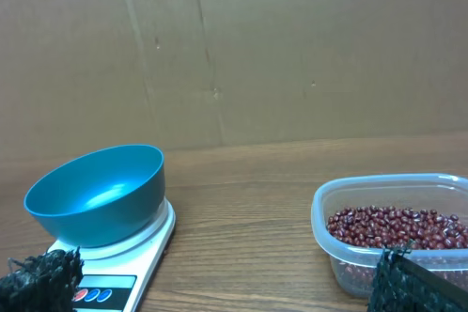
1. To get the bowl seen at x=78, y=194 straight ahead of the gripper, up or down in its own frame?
Down.
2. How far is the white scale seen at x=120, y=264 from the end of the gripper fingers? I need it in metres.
Around 0.29 m.
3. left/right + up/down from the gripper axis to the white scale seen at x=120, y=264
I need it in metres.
Left by 0.12 m and down by 0.18 m.
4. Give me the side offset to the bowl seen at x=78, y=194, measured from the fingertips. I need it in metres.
Left by 0.22 m.
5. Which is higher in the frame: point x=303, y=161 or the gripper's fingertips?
Point x=303, y=161.
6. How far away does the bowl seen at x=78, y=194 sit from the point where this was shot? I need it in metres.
Around 0.43 m.
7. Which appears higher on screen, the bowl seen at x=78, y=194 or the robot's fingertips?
The bowl seen at x=78, y=194.
